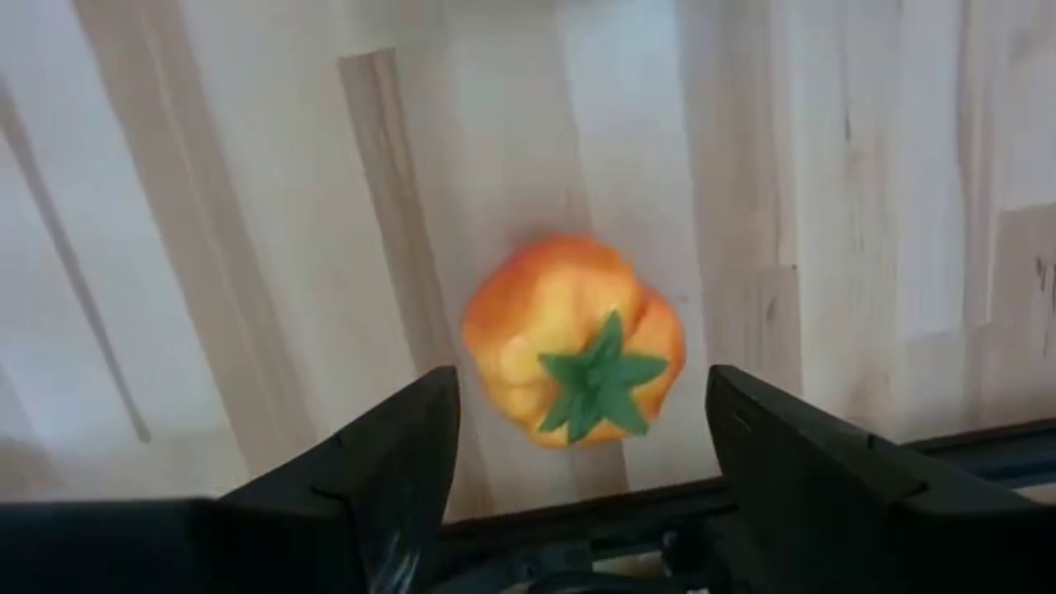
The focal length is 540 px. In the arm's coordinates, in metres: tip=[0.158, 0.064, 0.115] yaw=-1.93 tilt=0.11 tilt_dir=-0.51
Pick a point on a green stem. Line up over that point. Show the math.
Green stem: pixel (573, 362)
Going straight down, the gripper lands at: (562, 308)
Offset right in the image ≈ 0.004 m
Offset up in the image ≈ -0.017 m
Image right, in the arm's axes = (cos(yaw), sin(yaw)) = (cos(-1.93), sin(-1.93)) = (-0.352, -0.936)
Image up, in the arm's axes = (-sin(yaw), cos(yaw)) = (0.936, -0.352)
Move = offset right × image right + offset up × image up = 0.004 × (-0.352, -0.936) + (-0.017) × (0.936, -0.352) = (-0.017, 0.002) m
Target = tip + move = (0.158, 0.064) + (-0.017, 0.002) = (0.141, 0.066) m
Length of the move = √((-0.017)² + 0.002²) = 0.017 m
Lined up before moving (within 0.02 m)? 0.017 < 0.02, so yes
